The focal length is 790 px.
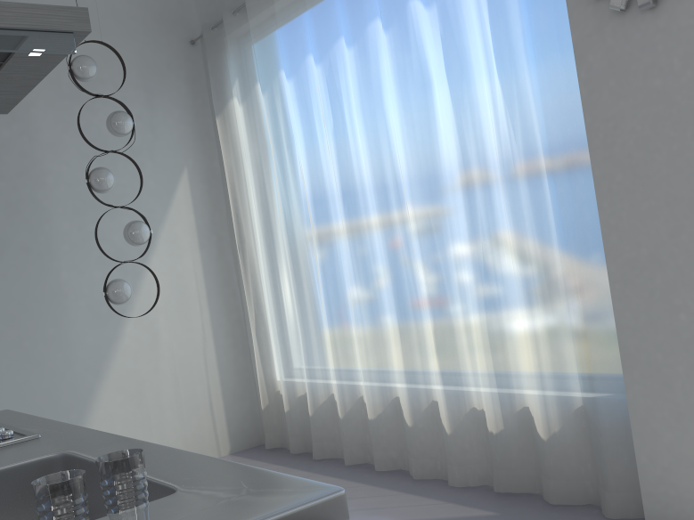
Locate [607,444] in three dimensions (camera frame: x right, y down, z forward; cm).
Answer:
(111, 79, 335)

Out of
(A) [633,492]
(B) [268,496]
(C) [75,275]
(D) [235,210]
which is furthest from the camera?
(D) [235,210]

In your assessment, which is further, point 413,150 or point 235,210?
point 235,210

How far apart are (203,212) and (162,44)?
1256 mm

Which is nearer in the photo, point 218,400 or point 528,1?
point 528,1

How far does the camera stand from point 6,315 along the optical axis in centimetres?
499

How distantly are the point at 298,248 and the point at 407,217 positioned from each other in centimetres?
106

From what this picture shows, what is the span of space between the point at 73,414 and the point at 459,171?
3048 mm

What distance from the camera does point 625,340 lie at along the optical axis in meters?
3.18

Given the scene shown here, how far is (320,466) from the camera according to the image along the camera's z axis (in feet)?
16.6

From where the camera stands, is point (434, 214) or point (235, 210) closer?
point (434, 214)

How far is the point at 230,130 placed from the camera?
5657 mm

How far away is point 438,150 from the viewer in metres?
4.06

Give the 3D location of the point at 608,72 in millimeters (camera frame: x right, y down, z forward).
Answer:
(1027, -735, 3098)

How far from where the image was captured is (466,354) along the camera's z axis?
160 inches

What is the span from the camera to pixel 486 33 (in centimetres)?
364

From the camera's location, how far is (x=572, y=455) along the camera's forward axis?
358 centimetres

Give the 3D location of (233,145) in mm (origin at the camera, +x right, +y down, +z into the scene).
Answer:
(-807, -816, 5646)

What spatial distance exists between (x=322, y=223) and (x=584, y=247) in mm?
1928

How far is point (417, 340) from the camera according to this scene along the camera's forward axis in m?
4.34

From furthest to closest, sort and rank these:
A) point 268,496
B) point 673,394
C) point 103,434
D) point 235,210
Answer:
point 235,210 → point 673,394 → point 103,434 → point 268,496

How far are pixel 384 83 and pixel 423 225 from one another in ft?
2.74

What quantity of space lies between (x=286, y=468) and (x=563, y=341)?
230cm
